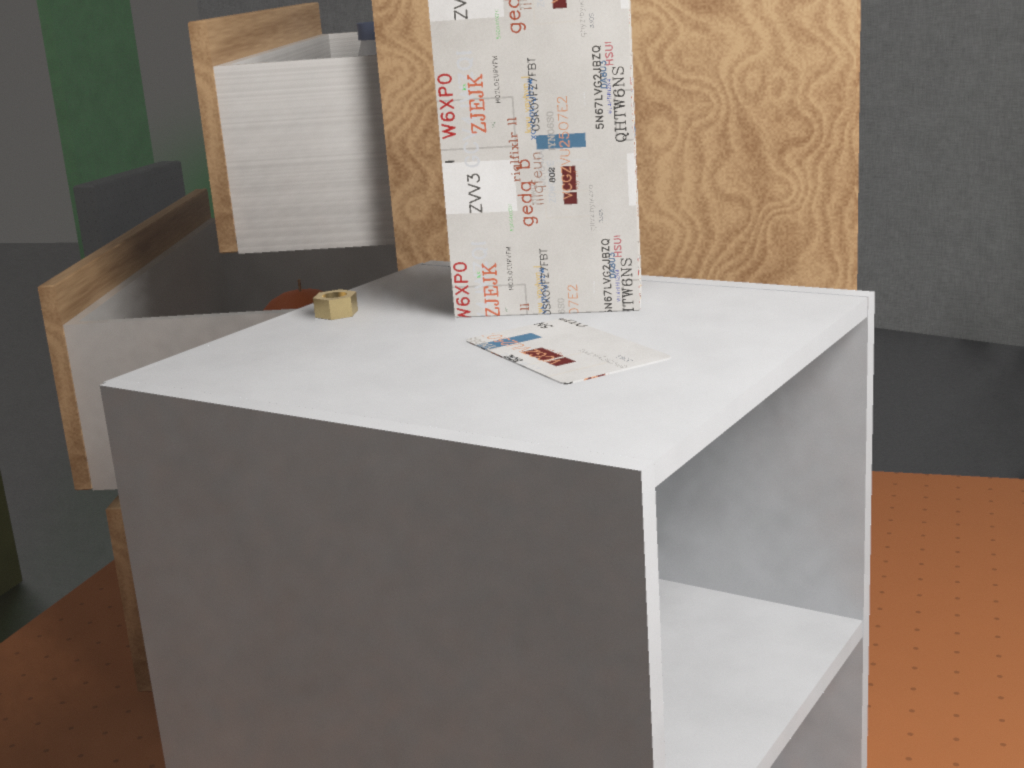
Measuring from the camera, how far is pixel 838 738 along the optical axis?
0.697 metres

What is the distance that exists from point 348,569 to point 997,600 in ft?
2.321

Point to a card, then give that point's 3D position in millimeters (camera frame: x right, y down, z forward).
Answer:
(567, 350), at (24, -14, 563)

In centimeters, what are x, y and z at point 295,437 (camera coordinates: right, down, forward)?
(-8.4, 2.1, 50.8)

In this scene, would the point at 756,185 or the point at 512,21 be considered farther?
the point at 756,185

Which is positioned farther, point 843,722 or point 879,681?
point 879,681

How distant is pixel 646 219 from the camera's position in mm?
836

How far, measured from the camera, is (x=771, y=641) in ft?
2.147

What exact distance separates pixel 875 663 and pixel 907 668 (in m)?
0.023

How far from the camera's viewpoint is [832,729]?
0.697 meters

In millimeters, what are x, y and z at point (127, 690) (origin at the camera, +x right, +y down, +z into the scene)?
(-297, 236, 1007)

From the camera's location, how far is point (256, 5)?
5776 mm

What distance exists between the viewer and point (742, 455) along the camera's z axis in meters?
0.677

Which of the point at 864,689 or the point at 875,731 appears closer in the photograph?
the point at 864,689

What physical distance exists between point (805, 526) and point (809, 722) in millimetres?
115

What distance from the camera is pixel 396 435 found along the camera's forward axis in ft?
1.574

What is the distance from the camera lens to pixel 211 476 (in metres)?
0.542

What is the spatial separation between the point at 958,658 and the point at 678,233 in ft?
1.301
